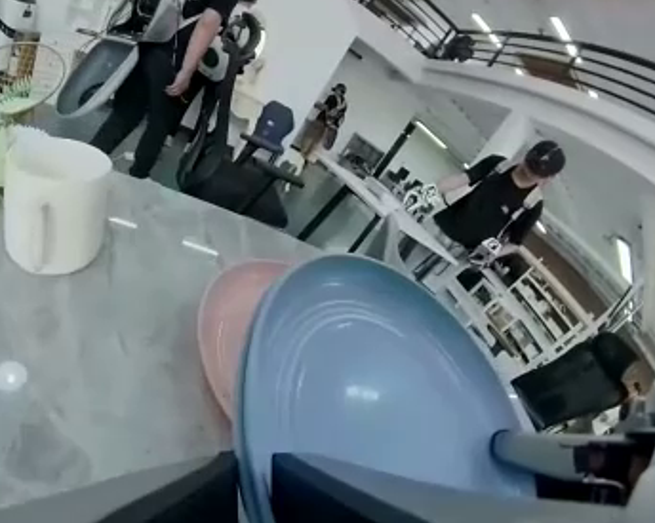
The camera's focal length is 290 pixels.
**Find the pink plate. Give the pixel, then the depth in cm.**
(x=221, y=335), 22.4 cm

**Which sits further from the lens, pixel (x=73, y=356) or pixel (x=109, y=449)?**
pixel (x=73, y=356)

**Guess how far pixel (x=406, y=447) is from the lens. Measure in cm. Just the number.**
14.9

